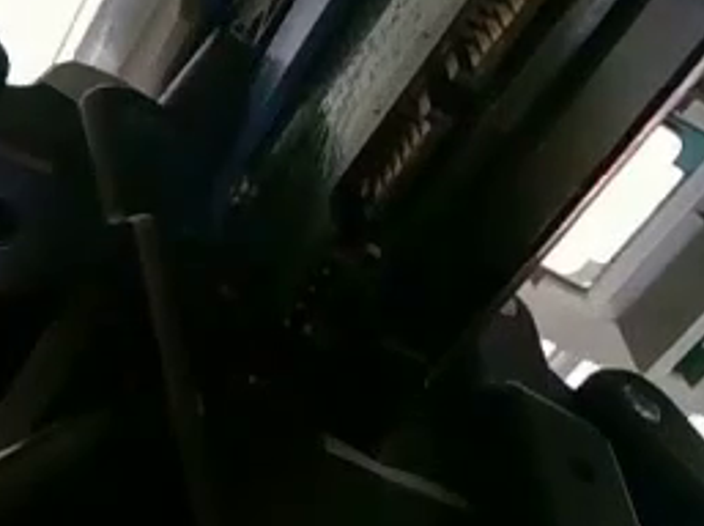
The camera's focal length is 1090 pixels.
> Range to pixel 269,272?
10.7 centimetres
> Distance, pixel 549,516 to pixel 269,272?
3.4 centimetres
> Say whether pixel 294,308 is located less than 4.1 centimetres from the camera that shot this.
no
